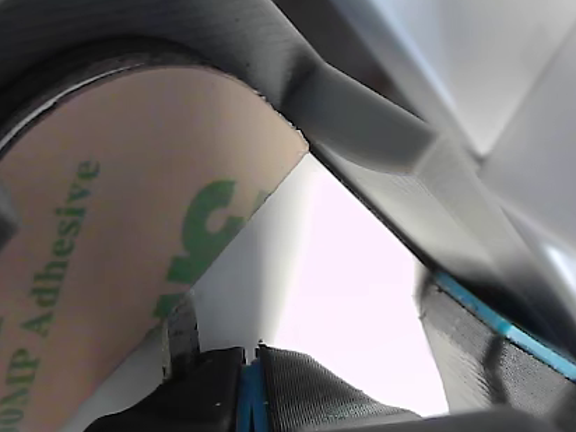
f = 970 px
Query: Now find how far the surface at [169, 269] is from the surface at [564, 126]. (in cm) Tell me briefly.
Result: The surface at [564, 126] and the surface at [169, 269] are 24.8 centimetres apart.
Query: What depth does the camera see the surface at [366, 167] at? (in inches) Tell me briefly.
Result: The camera is separated from the surface at [366, 167] by 4.6 inches.
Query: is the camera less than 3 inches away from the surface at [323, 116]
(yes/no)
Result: No
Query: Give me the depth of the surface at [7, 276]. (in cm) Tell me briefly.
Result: The estimated depth of the surface at [7, 276] from the camera is 9.9 centimetres.
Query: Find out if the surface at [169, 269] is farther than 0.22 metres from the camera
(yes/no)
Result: No
